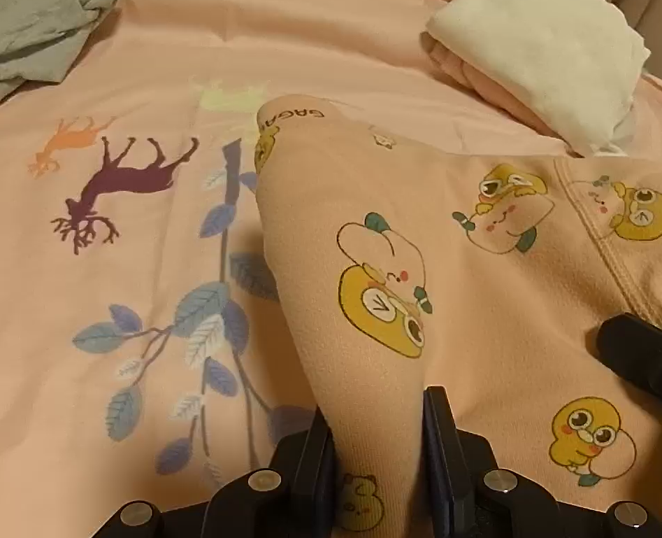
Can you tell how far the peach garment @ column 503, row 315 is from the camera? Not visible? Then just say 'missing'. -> ~13.8 cm
